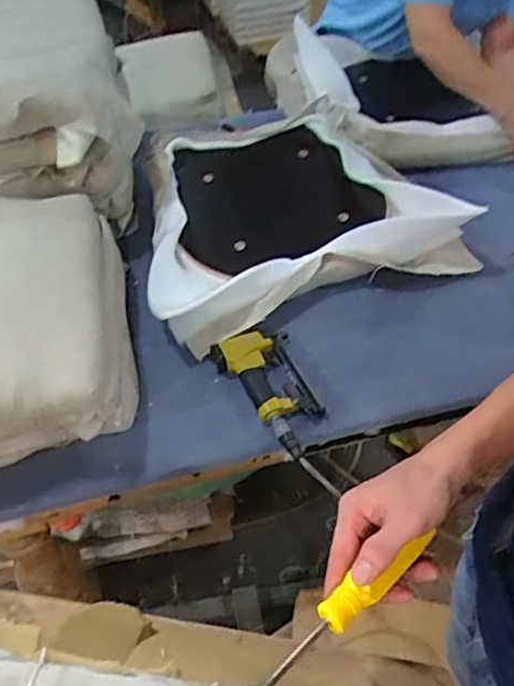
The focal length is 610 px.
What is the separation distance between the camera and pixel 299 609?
129.2cm

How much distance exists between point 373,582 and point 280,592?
1.146 metres

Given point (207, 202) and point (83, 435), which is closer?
point (83, 435)

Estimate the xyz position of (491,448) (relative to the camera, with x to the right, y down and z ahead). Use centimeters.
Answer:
(18.0, 8.1, 47.0)

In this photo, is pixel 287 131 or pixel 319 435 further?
pixel 287 131

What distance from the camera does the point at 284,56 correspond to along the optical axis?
1718mm

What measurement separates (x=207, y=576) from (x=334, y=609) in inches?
48.84

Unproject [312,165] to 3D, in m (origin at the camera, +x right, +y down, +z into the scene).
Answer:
(0.121, -0.388, 1.354)

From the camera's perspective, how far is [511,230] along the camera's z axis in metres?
1.369

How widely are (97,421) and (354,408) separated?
0.420 m

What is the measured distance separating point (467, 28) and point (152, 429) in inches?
50.20

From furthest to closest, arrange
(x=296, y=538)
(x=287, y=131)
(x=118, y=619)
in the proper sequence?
1. (x=296, y=538)
2. (x=287, y=131)
3. (x=118, y=619)

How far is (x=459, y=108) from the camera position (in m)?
1.550

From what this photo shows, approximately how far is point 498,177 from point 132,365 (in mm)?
939

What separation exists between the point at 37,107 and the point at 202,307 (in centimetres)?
44.5

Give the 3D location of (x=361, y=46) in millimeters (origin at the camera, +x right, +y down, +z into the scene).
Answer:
(277, -786, 1649)

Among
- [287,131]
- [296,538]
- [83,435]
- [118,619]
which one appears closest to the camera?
[118,619]

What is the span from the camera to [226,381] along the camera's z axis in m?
1.040

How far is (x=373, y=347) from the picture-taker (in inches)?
44.88

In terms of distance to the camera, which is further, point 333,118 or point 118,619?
point 333,118

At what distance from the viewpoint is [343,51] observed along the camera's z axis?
160.4cm

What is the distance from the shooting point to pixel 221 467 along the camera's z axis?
3.358 ft

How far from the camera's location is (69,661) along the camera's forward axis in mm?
469
